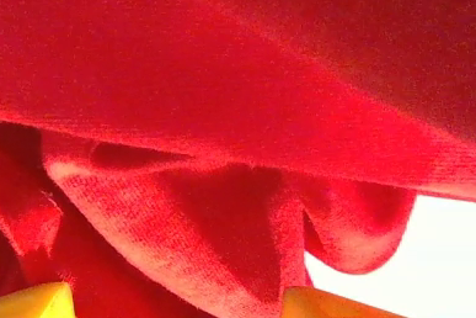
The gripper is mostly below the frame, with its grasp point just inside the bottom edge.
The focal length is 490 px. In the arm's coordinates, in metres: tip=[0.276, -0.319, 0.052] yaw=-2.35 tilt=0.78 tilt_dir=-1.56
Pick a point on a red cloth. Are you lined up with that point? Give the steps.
Red cloth: at (129, 67)
Where the gripper would land if it went straight down: (176, 309)
Gap right in the image ≈ -0.020 m
Gap up in the image ≈ 0.043 m
Image right, in the arm's axes = (cos(yaw), sin(yaw)) = (cos(-2.35), sin(-2.35)) = (-0.703, -0.711)
Image up, in the arm's axes = (-sin(yaw), cos(yaw)) = (0.711, -0.703)
Move = gap right × image right + gap up × image up = -0.020 × (-0.703, -0.711) + 0.043 × (0.711, -0.703) = (0.045, -0.016) m
Goal = tip + move = (0.276, -0.319) + (0.045, -0.016) = (0.321, -0.335) m
Distance to move = √(0.045² + (-0.016)²) = 0.048 m
Lined up (within 0.02 m)? 0.048 ≥ 0.02, so no
